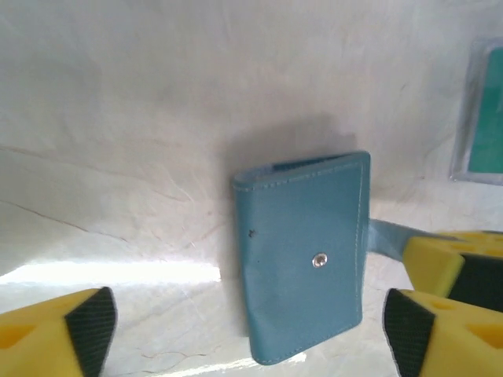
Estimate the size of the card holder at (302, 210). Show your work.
Actual size: about 10.4 cm
Opposite edges: (299, 161), (319, 343)
Size in pixels = sqrt((319 - 299)^2 + (343 - 161)^2) = 183 px
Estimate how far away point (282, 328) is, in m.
0.162
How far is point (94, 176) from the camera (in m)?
0.115
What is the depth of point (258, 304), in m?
0.154
